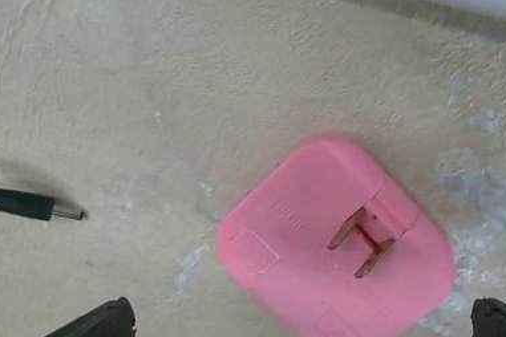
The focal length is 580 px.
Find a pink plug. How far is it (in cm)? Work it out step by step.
Pixel: (334, 250)
Edges: (265, 179), (407, 328)
Size in pixels = sqrt((407 - 265)^2 + (328 - 179)^2) = 206 px
Real size: about 6.4 cm
Distance = focal length * real size / size in pixels = 580 * 6.4 / 206 = 18.0 cm
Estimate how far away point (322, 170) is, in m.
0.167
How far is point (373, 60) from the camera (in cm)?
17.1
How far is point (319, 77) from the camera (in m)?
0.174
